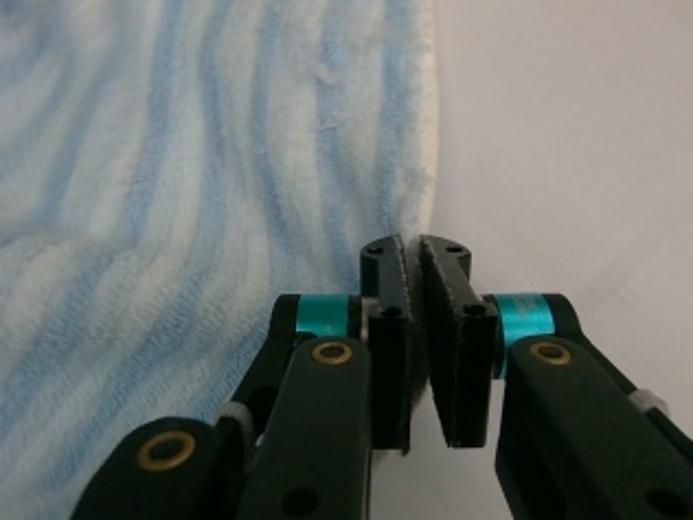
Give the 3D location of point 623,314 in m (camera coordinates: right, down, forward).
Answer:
(0.072, 0.014, 0.120)

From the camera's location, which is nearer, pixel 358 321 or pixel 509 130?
pixel 358 321

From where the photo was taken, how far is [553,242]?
0.128 metres

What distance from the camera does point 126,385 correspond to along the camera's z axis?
0.096 m

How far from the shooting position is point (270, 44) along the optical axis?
0.496ft

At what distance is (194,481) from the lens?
50 mm

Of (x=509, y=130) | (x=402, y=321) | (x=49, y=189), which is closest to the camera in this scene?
(x=402, y=321)

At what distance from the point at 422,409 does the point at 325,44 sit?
11.3 cm

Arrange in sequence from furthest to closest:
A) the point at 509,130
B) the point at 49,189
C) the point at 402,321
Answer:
the point at 509,130, the point at 49,189, the point at 402,321

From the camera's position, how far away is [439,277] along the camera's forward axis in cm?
8.7

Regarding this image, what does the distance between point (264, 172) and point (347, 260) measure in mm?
39

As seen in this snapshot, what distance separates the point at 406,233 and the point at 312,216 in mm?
23

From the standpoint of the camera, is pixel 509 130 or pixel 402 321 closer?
pixel 402 321

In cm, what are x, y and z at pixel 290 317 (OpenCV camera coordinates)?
(-1.0, 1.0, 8.4)

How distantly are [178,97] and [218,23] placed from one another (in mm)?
34

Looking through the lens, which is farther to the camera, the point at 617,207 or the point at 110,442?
the point at 617,207

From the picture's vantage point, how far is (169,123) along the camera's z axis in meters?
0.131

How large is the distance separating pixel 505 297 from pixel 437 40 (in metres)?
0.108

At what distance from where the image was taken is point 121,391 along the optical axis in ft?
0.313

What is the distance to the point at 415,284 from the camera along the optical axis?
3.88 inches

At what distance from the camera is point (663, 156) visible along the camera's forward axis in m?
0.138

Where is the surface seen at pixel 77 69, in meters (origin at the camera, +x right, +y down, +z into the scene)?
(-0.081, -0.058, 0.146)

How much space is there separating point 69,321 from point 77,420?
0.020m
